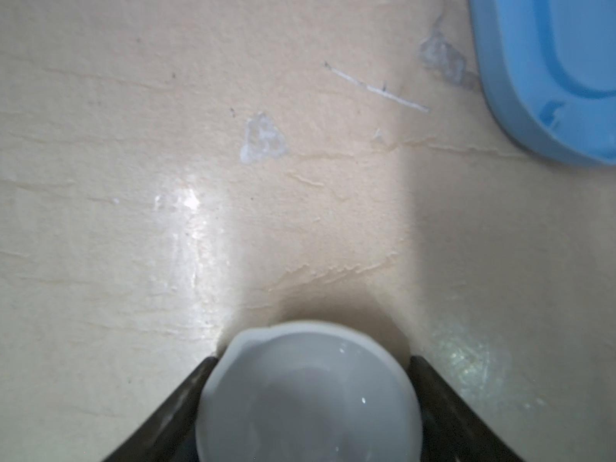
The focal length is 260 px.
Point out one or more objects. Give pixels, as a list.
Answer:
- white spouted ceramic dish (308,399)

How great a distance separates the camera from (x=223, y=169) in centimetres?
9.5

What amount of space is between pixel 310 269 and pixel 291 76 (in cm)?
6.5

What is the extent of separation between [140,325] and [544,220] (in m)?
0.154

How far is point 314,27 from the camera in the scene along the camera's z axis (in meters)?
0.091

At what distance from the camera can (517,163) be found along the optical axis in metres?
0.092

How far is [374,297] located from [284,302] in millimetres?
33

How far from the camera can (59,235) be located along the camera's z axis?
3.88 inches

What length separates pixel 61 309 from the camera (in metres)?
0.100

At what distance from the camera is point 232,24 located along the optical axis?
92 mm

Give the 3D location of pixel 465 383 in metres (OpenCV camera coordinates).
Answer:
(0.060, 0.054, 0.097)

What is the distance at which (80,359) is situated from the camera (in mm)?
101

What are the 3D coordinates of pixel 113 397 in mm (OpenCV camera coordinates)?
(-74, 59, 102)

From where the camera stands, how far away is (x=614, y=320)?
9.4 centimetres

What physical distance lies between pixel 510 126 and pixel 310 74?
6.9cm
